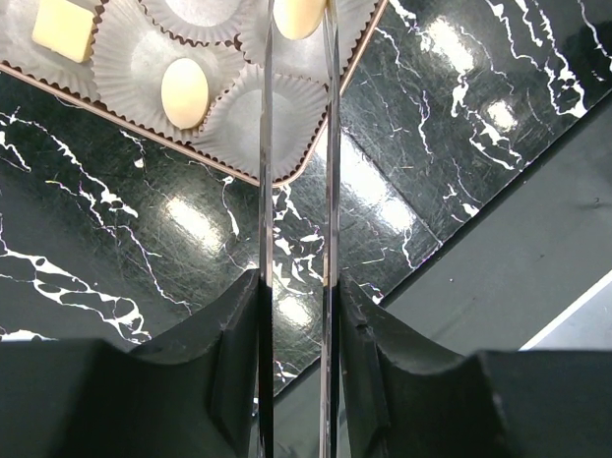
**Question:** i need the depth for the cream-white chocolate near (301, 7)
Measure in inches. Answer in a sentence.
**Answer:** From the viewpoint of this photo, the cream-white chocolate near (301, 7) is 5.9 inches away.

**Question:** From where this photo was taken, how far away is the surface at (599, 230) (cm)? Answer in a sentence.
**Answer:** From the lens, the surface at (599, 230) is about 30.6 centimeters away.

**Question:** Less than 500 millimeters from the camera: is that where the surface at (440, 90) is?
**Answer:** Yes.

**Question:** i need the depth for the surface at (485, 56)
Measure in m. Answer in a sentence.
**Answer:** The surface at (485, 56) sits 0.259 meters from the camera.

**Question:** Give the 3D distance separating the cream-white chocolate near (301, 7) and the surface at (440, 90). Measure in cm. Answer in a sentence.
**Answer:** The vector from the cream-white chocolate near (301, 7) to the surface at (440, 90) has a length of 14.6 centimeters.

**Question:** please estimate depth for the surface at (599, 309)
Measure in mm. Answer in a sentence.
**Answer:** Relative to the camera, the surface at (599, 309) sits at a depth of 330 millimeters.

